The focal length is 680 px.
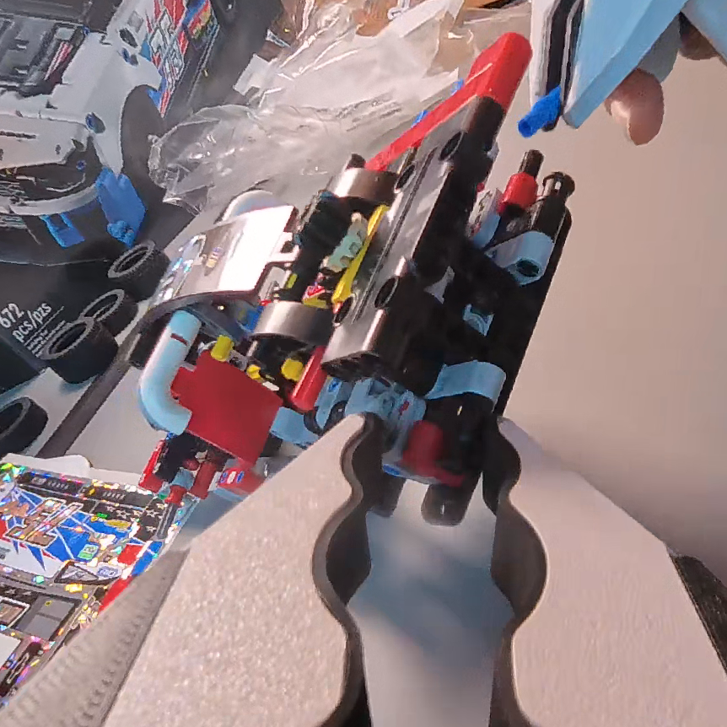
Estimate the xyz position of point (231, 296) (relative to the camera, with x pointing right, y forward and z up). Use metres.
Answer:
(-0.031, 0.178, 0.014)

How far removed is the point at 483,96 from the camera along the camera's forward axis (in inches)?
5.57

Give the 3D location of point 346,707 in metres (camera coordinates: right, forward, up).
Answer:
(-0.002, 0.068, -0.037)

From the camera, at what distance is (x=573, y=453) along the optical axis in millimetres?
229

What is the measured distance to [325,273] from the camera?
0.493 ft

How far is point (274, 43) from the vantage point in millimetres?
654

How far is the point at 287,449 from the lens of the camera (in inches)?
8.42

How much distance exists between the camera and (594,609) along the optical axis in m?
0.079

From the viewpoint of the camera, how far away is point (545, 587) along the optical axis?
83 mm

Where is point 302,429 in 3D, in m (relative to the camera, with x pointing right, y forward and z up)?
(-0.015, 0.185, -0.020)

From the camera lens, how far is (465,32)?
1.841ft

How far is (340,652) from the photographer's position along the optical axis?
0.246 feet
